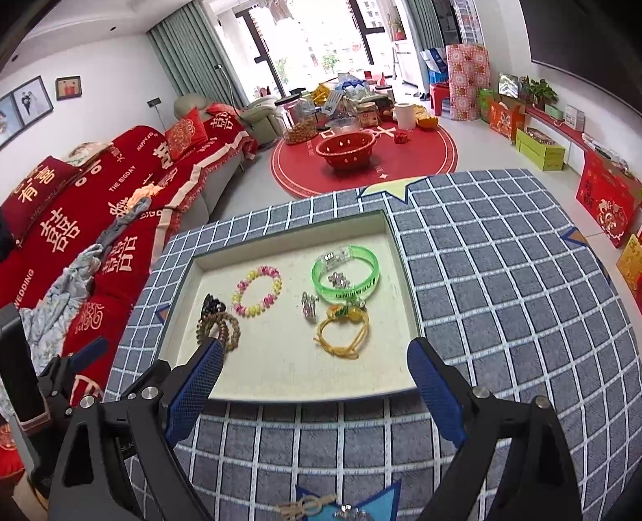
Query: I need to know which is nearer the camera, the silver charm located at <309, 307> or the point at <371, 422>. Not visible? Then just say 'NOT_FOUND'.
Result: the point at <371, 422>
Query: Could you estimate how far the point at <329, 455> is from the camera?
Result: 16.0cm
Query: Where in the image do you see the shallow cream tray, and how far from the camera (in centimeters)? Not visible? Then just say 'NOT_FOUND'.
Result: <280, 385>, 21.4cm
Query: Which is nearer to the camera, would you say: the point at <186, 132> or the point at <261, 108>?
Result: the point at <186, 132>
